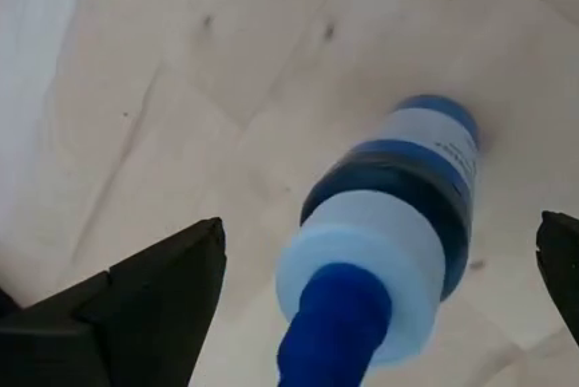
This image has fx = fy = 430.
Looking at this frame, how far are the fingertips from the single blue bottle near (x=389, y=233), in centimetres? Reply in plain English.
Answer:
Measured from the fingertips, the single blue bottle near (x=389, y=233) is 3.2 centimetres away.
